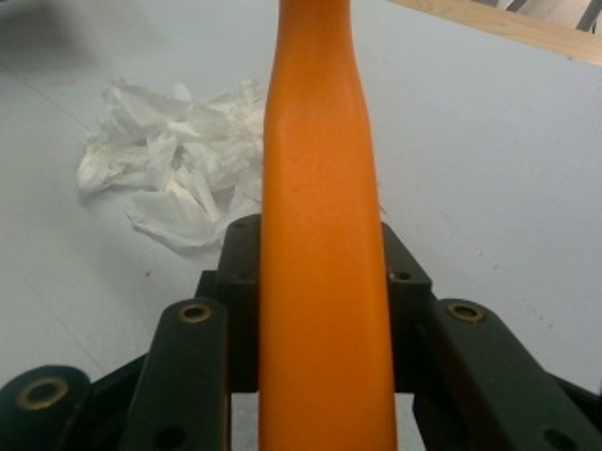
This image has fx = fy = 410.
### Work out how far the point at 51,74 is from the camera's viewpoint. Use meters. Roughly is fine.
The depth is 0.32 meters.

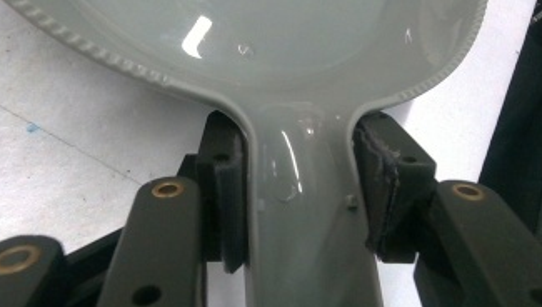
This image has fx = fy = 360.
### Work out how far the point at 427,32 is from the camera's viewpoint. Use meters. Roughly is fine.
The depth is 0.14 meters.

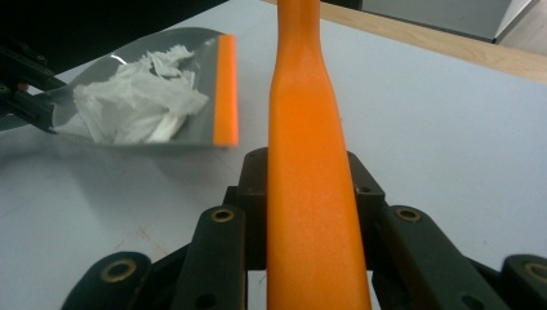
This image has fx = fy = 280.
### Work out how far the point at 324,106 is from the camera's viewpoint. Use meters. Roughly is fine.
The depth is 0.09 meters.

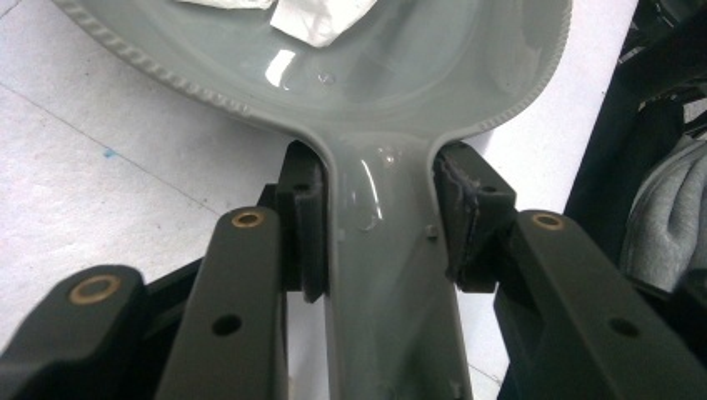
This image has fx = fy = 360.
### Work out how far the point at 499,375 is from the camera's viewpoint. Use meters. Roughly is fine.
The depth is 0.14 meters.

